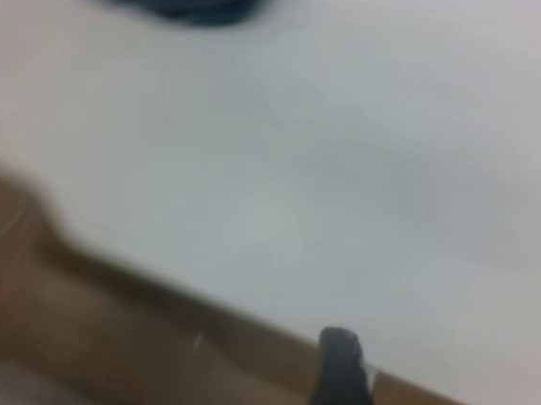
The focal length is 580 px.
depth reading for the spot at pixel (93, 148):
40.7 centimetres
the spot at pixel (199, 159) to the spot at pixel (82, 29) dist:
13.2 centimetres
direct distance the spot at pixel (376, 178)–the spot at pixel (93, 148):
19.7 centimetres
